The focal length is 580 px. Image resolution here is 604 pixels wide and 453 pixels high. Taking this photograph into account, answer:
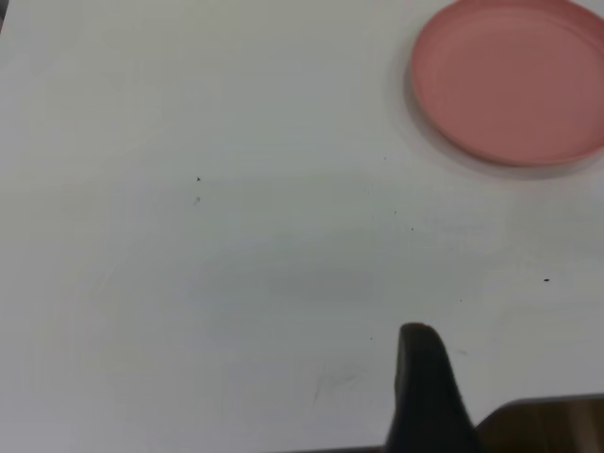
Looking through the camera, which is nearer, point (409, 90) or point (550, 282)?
point (550, 282)

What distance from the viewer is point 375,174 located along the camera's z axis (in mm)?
488

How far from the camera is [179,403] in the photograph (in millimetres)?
404

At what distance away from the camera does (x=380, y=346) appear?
42.0 cm

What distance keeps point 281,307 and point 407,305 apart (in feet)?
0.310

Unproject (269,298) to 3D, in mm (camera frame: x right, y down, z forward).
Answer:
(-30, 50, 438)

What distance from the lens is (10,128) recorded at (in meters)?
0.518

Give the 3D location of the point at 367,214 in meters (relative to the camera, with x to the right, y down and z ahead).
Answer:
(0.048, -0.015, 0.470)

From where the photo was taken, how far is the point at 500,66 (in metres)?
0.537

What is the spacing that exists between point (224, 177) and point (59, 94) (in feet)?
0.591

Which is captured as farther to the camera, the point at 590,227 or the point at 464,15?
the point at 464,15

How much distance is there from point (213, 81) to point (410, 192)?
0.211 m

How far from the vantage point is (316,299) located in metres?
0.437

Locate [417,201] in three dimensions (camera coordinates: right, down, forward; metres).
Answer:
(0.090, -0.026, 0.475)

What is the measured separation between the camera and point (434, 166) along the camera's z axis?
0.490 meters

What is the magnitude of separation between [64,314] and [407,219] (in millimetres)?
274

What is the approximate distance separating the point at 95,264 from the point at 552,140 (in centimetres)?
39.1

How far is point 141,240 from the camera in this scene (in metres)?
0.464

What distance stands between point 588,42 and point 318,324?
37.5 centimetres

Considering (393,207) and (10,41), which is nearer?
(393,207)

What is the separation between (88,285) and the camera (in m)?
0.446
